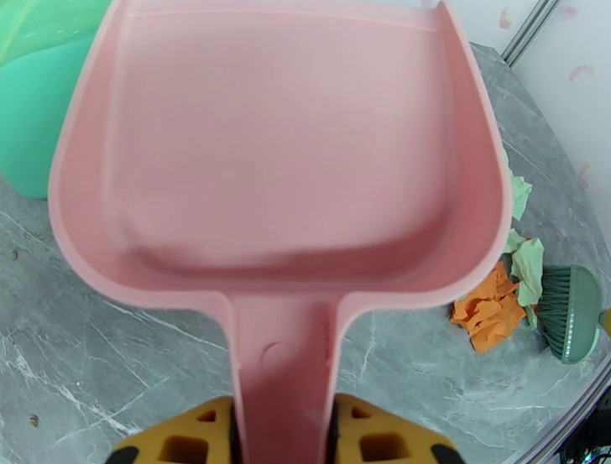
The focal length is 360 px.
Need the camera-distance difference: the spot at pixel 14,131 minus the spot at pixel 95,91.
3.6 inches.
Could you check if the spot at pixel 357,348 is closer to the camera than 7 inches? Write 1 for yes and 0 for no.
0
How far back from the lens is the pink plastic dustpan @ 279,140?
4.5 inches.
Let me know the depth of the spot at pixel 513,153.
19.6 inches.
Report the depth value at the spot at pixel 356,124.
4.6 inches.
